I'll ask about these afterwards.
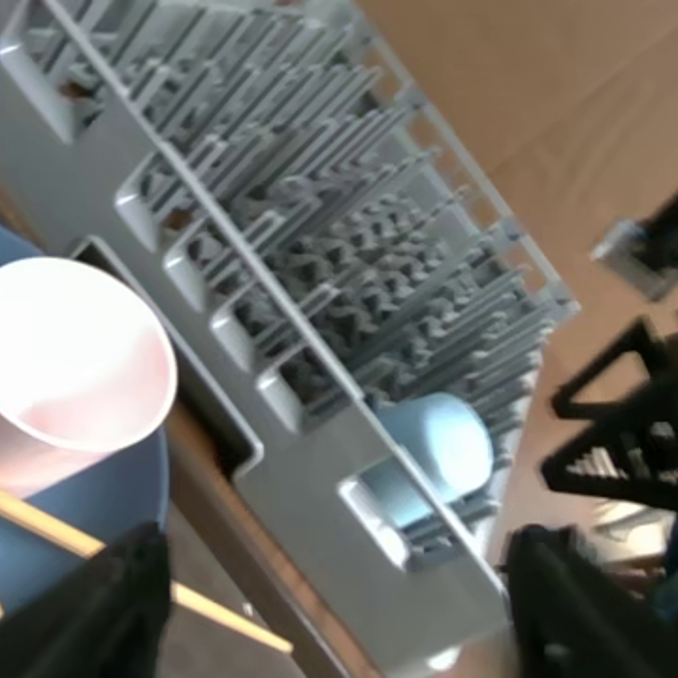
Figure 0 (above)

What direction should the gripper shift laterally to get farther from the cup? right
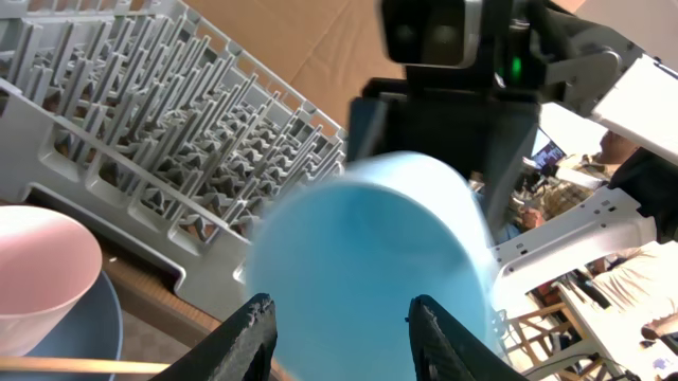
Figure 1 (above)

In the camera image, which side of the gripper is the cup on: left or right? left
